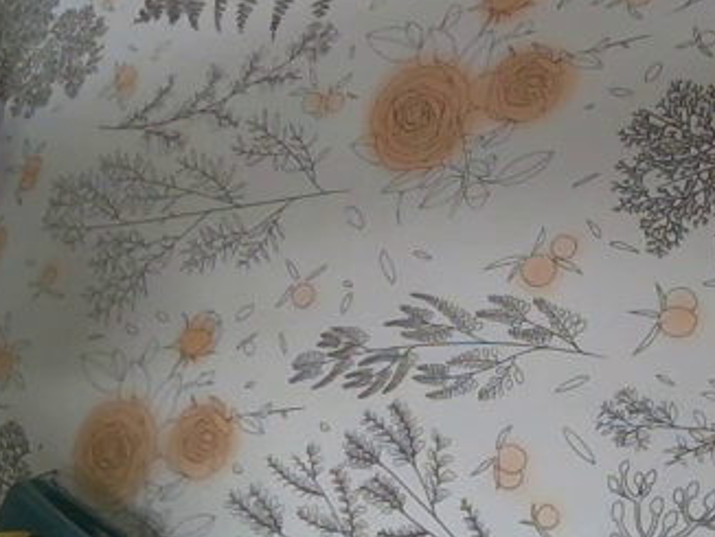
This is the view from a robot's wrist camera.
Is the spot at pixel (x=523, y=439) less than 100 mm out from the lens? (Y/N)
N

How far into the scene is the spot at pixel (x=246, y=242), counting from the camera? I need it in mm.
From where the picture was taken, the spot at pixel (x=246, y=242) is about 337 mm away.

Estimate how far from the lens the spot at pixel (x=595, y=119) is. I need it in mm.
In this image, the depth of the spot at pixel (x=595, y=119) is roughly 277 mm.

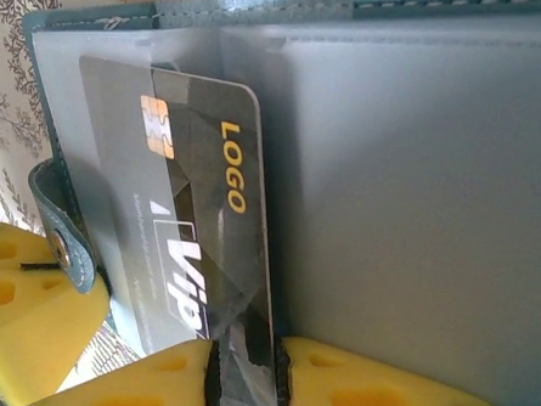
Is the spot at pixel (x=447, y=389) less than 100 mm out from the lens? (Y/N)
Y

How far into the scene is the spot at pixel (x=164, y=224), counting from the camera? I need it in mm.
From where the picture was taken, the spot at pixel (x=164, y=224) is about 98 mm away.

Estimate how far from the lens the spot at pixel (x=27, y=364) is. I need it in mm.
In this image, the depth of the spot at pixel (x=27, y=364) is roughly 115 mm.

